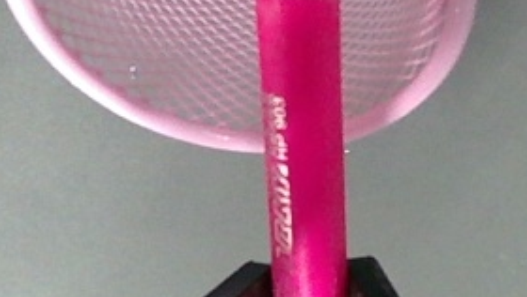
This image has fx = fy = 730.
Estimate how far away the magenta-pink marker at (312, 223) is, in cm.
13.6
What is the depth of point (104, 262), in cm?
39.7
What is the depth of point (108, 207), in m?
0.361
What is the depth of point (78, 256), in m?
0.395
